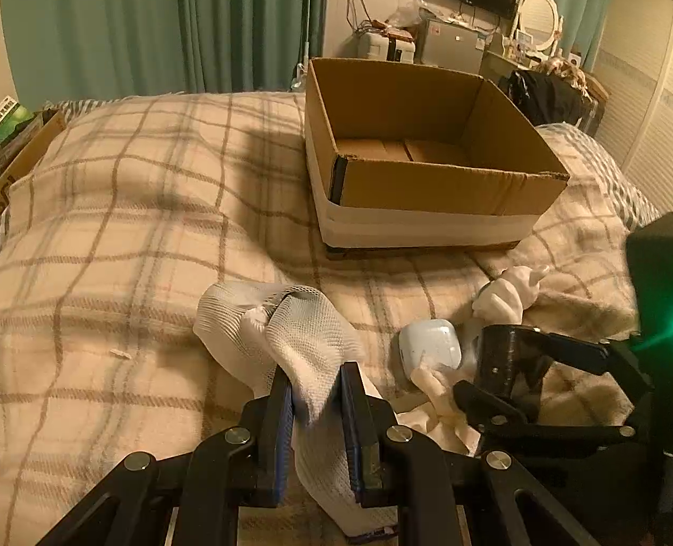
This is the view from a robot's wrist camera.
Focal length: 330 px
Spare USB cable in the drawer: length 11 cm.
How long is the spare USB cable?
The spare USB cable is 11 cm long.
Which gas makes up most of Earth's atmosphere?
Nitrogen
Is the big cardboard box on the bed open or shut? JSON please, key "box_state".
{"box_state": "open"}
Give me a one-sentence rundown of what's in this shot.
Black gripper jaws are holding a pale textured cloth item over a plaid-covered bed, with a cardboard box, a small rounded case and other pale fabric items nearby.
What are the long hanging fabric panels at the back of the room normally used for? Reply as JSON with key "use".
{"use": "covering a window or screening off an area for privacy and light control"}
how far is the plaid blanket @ x=113, y=244 from the point @ x=508, y=292 in real life
(in centimeters) Digits only.
29.0
